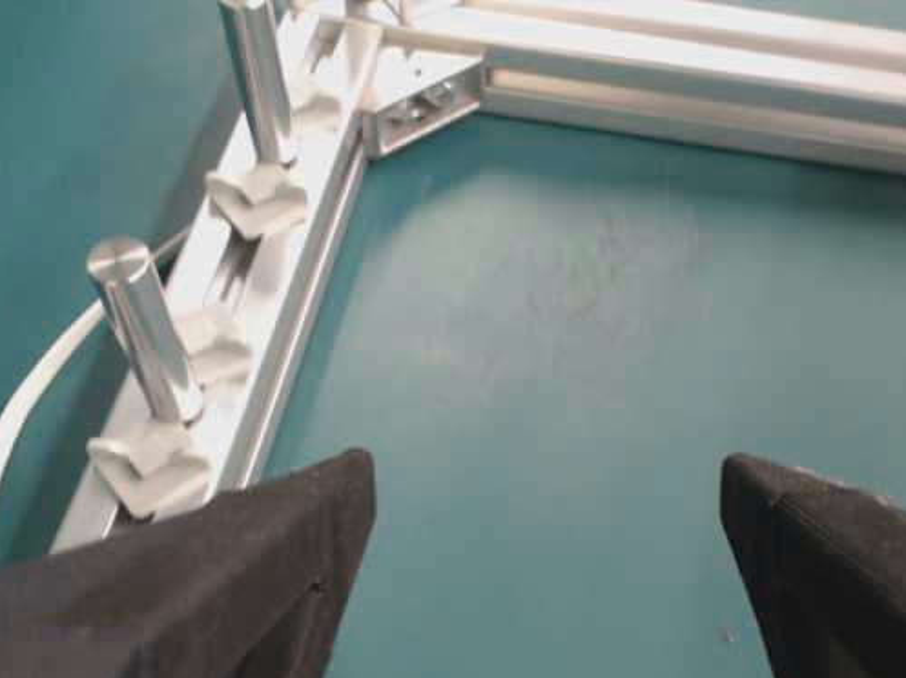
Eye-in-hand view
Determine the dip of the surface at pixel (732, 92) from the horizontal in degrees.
about 78 degrees
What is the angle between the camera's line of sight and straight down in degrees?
about 36 degrees
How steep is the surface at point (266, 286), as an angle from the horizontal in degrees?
about 3 degrees
